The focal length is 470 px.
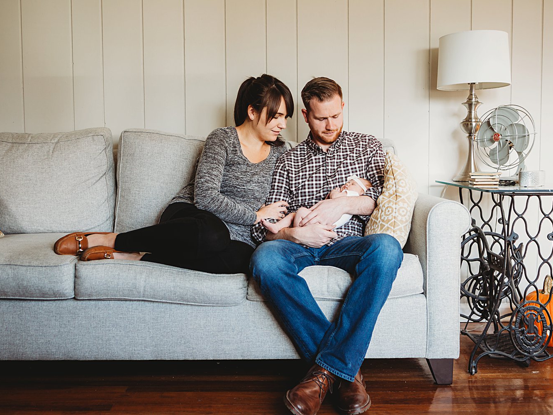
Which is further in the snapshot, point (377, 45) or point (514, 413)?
point (377, 45)

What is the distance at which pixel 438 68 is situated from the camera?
2.32 metres

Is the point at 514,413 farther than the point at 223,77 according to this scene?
No

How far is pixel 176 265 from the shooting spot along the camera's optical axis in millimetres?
1712

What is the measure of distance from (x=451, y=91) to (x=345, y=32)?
0.64m

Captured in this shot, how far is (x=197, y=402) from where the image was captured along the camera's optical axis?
1.57 meters

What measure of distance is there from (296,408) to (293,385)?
0.29 meters

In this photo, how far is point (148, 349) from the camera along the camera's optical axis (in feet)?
5.42

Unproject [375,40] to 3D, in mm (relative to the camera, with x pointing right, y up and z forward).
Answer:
(523, 883, 2495)

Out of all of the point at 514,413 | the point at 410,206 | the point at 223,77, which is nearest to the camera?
the point at 514,413

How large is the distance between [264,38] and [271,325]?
157 centimetres

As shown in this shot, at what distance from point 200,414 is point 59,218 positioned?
1.16m

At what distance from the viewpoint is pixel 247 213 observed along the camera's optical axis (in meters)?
1.87

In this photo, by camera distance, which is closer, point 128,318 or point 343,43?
point 128,318

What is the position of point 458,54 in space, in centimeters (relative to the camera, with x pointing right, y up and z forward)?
(84, 71, 219)

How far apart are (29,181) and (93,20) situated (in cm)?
97

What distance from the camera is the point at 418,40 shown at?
8.16 ft

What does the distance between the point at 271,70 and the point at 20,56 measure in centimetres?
136

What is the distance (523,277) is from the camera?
2.55 meters

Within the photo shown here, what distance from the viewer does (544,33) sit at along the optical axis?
247 cm

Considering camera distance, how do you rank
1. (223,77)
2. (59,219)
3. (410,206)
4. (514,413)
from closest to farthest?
(514,413)
(410,206)
(59,219)
(223,77)

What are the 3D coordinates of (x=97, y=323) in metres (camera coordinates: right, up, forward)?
(-0.63, -0.41, 1.64)

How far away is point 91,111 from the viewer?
101 inches
